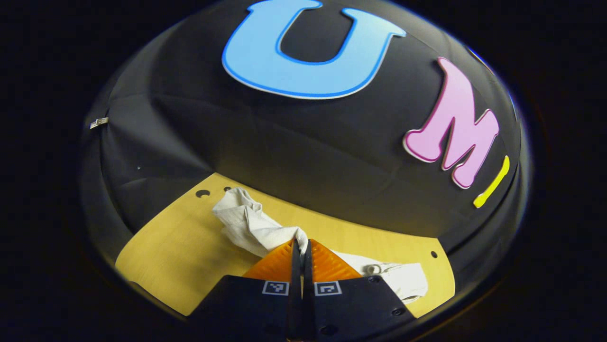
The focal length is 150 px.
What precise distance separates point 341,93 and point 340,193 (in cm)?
26.8

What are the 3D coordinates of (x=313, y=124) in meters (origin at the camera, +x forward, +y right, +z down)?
(0.268, 0.018, -0.106)

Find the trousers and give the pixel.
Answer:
(251, 225)

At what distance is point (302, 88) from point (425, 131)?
25.5 centimetres

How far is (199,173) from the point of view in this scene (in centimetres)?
43.9

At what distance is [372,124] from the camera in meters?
0.245

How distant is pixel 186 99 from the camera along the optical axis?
0.245 metres

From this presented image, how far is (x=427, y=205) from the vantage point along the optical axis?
1.144 feet

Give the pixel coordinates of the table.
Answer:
(166, 256)

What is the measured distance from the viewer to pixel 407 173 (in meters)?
0.295

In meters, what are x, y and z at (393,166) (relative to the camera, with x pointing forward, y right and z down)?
(0.294, 0.198, -0.020)

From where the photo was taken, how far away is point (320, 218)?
18.23 inches

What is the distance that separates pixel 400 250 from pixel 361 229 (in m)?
0.196

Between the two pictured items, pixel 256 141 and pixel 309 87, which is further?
pixel 256 141

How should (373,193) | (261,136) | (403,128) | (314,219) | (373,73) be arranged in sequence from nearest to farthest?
(373,73), (403,128), (261,136), (373,193), (314,219)

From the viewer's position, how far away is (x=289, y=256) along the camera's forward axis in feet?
0.324

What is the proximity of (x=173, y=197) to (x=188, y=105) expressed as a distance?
393 mm

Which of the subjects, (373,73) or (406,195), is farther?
(406,195)

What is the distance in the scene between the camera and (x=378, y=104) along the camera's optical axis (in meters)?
0.219
